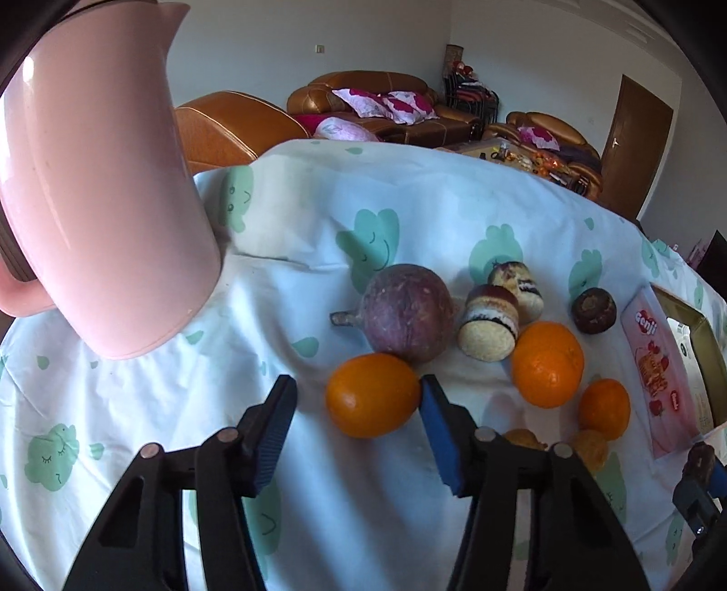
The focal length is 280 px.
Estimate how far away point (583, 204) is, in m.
0.17
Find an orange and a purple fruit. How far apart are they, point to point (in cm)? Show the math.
Orange: pixel (372, 393), depth ≈ 10.1 cm
Purple fruit: pixel (405, 314), depth ≈ 11.5 cm
Offset across the image ≈ 3.2 cm
Depth offset = 11.5 - 10.1 = 1.4 cm
Distance = sqrt(offset across the image^2 + depth offset^2) = sqrt(3.2^2 + 1.4^2) = 3.5 cm
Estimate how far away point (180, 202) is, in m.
0.14
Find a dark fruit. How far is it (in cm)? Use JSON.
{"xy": [594, 308], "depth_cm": 14.8}
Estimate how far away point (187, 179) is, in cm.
14.3
